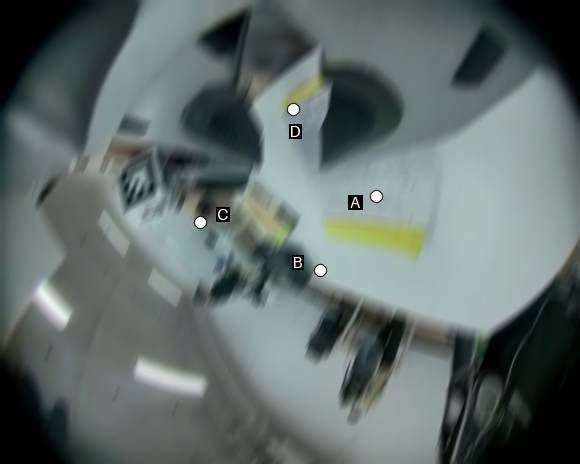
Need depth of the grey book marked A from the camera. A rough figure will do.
~0.18 m
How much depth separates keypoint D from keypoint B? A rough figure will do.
~0.29 m
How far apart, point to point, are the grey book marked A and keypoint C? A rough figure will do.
~4.86 m
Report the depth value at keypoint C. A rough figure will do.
~3.95 m
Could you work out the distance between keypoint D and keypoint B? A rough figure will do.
~0.45 m
